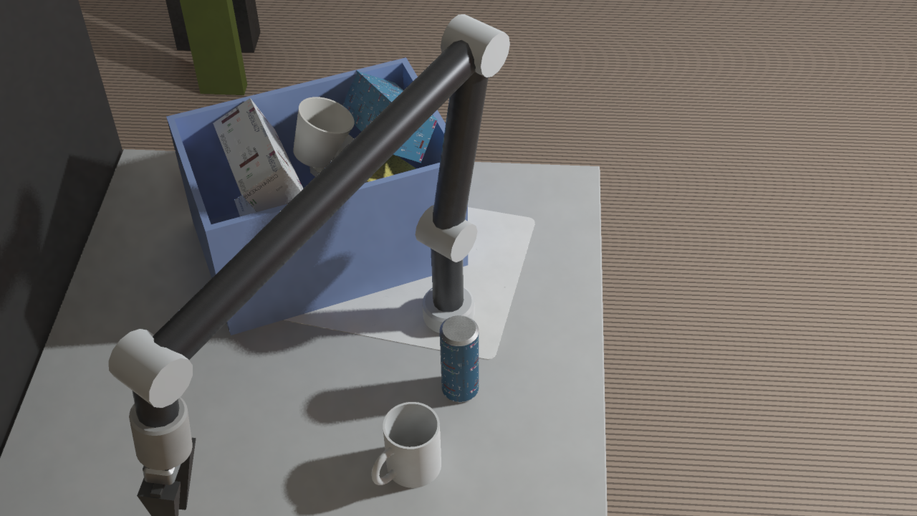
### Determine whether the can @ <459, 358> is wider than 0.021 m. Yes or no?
Yes

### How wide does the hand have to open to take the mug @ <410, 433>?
In reality, the mug @ <410, 433> is 0.07 m wide.

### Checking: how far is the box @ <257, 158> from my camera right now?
The range from the camera to the box @ <257, 158> is 1.64 m.

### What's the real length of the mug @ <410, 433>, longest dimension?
The span of the mug @ <410, 433> along its longest direction is 0.11 m.

